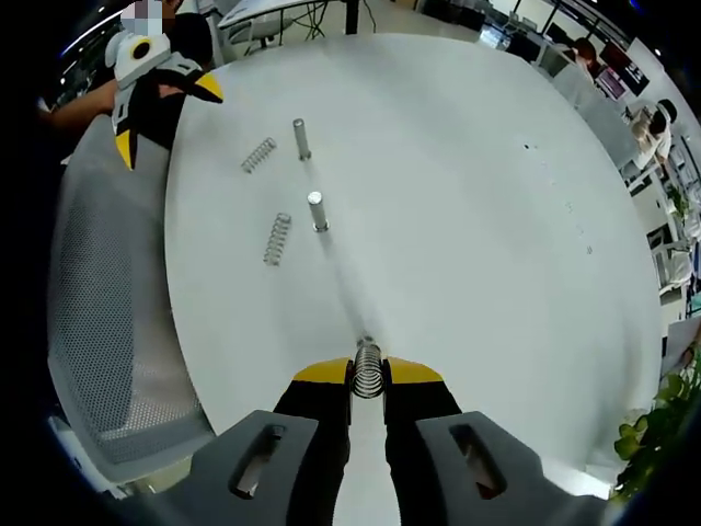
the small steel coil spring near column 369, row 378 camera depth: 4.3 inches
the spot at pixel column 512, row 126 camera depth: 12.7 inches
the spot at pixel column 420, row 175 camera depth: 10.3 inches
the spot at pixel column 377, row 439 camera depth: 6.9 inches
